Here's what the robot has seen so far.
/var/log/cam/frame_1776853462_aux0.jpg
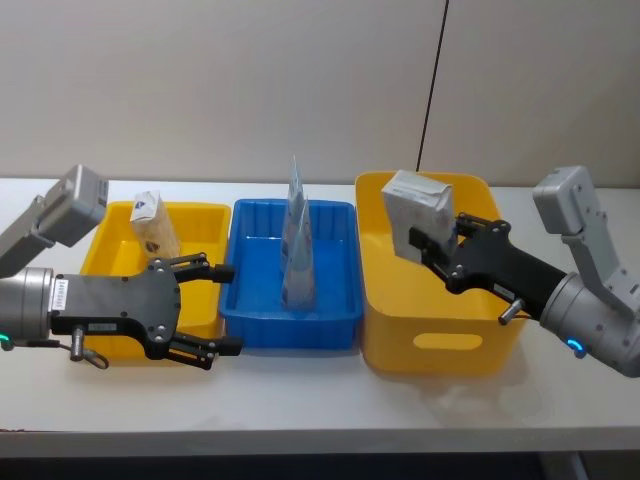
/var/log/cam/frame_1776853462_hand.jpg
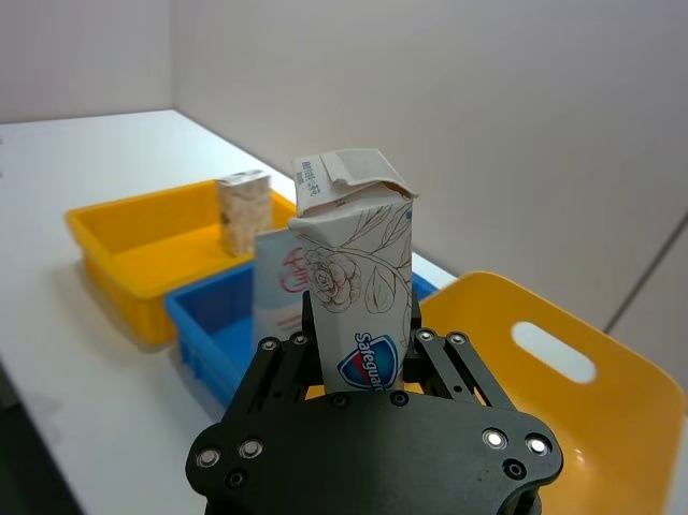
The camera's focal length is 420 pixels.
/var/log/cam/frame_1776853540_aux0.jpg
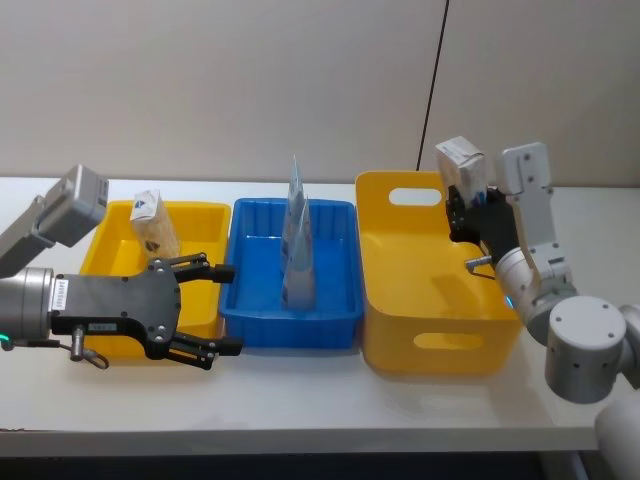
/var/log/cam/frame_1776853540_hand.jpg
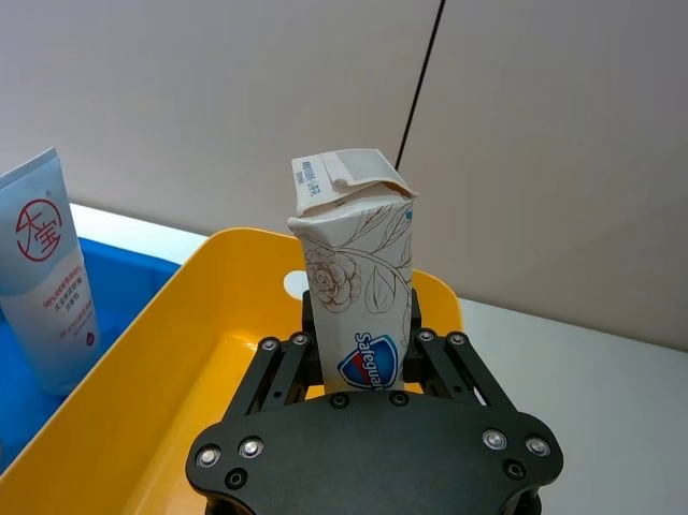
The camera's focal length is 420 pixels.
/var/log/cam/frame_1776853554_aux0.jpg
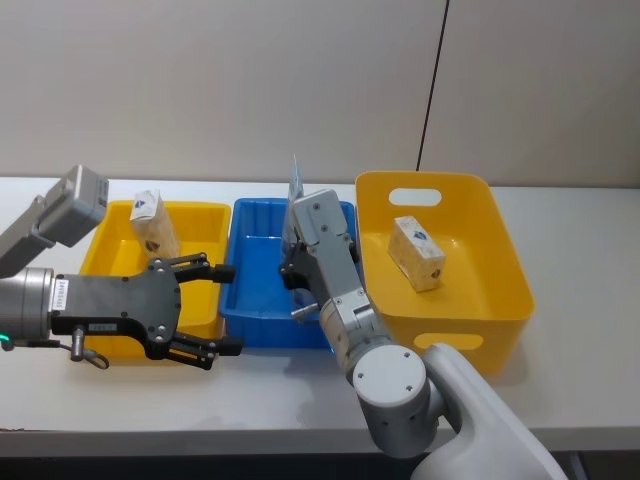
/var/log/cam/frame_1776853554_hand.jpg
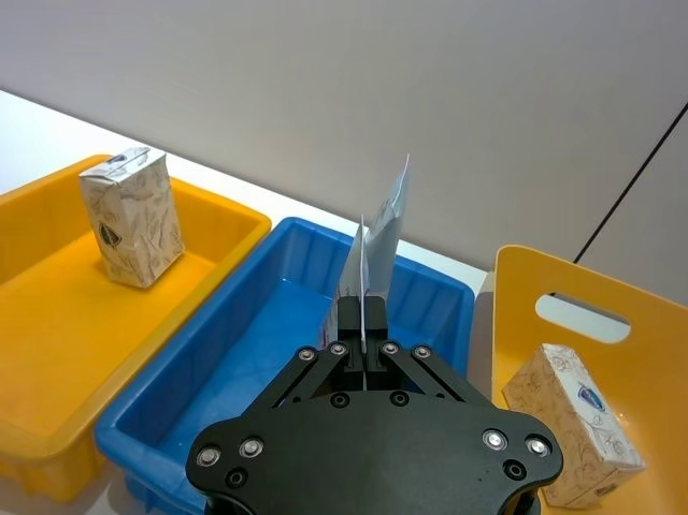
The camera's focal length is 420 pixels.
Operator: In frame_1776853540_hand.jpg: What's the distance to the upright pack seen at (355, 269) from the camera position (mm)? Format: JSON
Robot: {"value_mm": 127}
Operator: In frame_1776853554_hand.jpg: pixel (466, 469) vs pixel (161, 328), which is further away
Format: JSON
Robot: {"value": "pixel (161, 328)"}
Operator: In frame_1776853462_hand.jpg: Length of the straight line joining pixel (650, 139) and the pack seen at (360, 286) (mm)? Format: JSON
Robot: {"value_mm": 458}
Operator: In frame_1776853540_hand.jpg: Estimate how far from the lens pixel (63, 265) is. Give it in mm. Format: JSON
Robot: {"value_mm": 271}
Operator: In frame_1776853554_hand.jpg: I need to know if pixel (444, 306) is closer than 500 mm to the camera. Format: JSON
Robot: {"value": true}
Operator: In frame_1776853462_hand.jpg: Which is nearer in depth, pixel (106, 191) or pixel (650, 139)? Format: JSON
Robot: {"value": "pixel (650, 139)"}
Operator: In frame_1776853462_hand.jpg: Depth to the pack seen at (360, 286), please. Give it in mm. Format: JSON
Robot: {"value_mm": 129}
